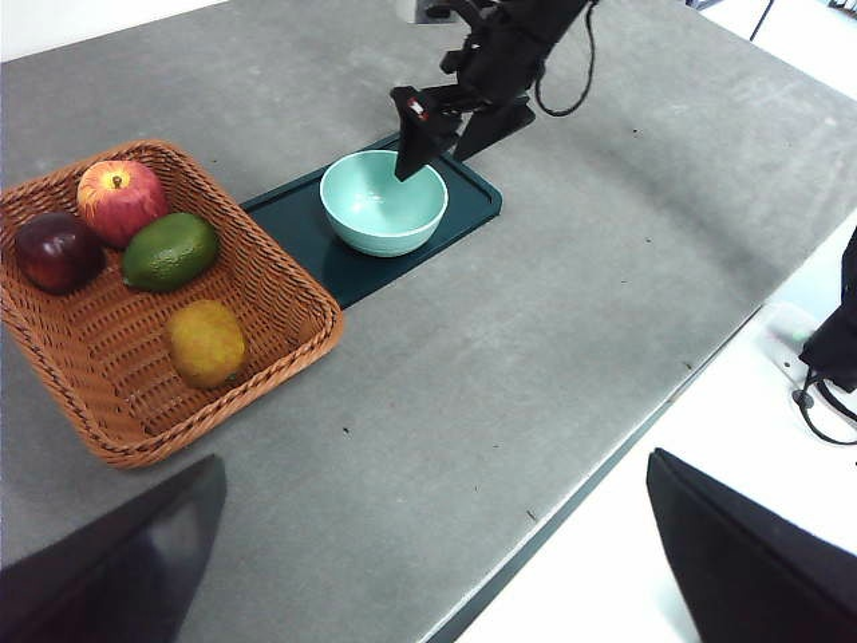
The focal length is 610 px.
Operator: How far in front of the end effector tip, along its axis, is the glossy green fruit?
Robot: 386 mm
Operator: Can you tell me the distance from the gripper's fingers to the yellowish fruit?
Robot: 376 mm
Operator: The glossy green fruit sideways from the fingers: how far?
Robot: Left by 223 mm
